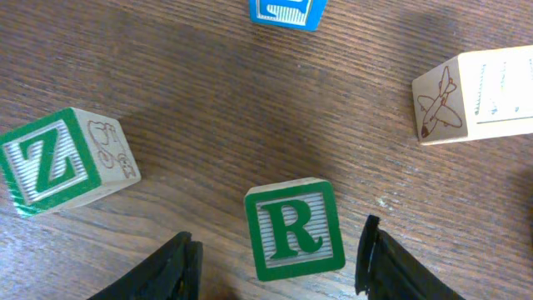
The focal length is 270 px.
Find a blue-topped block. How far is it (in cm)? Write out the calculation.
Location: (289, 13)
Edges: (251, 15), (321, 15)
Span in the image = 321 - 251 = 70 px
True span ≈ 3.1 cm
Depth = focal length × true span / span in the image = 270 × 3.1 / 70 = 12.0 cm
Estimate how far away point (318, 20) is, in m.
0.12
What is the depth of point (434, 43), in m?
0.13
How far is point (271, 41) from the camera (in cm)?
12.7
